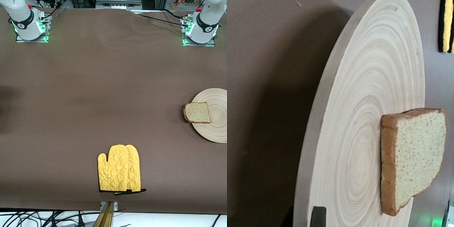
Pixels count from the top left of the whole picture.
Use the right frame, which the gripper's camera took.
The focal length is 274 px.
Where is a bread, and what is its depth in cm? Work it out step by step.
Location: (415, 158)
Edge pixels: (413, 109), (413, 196)
Span in the image = 196 − 109 = 87 px
Real span ≈ 10.4 cm
Distance = focal length × real span / span in the image = 274 × 10.4 / 87 = 32.8 cm
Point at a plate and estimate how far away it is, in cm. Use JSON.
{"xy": [369, 102], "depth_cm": 24.6}
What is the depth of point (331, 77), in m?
0.138
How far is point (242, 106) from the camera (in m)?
0.148
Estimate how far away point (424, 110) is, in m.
0.340
